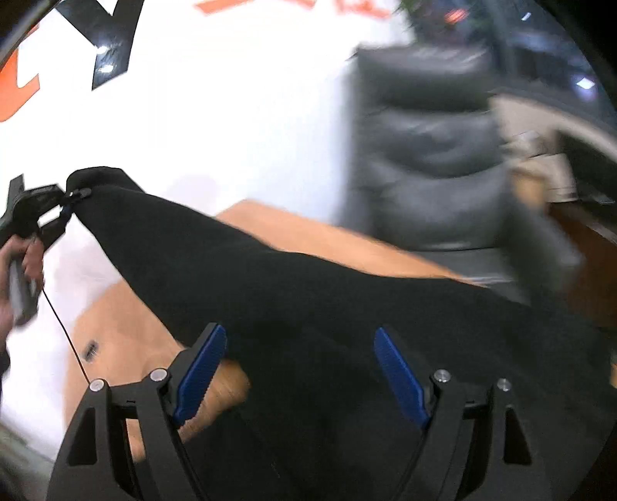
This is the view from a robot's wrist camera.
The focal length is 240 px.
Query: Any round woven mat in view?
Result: no
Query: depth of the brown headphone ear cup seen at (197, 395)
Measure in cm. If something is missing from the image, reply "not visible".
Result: not visible
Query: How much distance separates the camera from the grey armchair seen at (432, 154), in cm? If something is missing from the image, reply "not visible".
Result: approx. 60.2 centimetres
